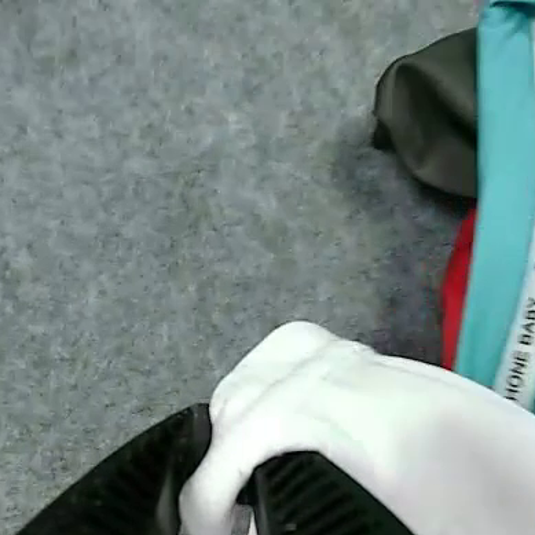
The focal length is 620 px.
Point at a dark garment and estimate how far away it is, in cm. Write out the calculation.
Location: (431, 117)
Edges: (424, 49), (426, 184)
Span in the image = sqrt((426 - 424)^2 + (184 - 49)^2) = 135 px
True span ≈ 4.0 cm
Distance = focal length * true span / span in the image = 620 * 4.0 / 135 = 18.4 cm
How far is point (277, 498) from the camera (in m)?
0.105
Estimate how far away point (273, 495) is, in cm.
10.6
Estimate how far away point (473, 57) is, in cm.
19.2
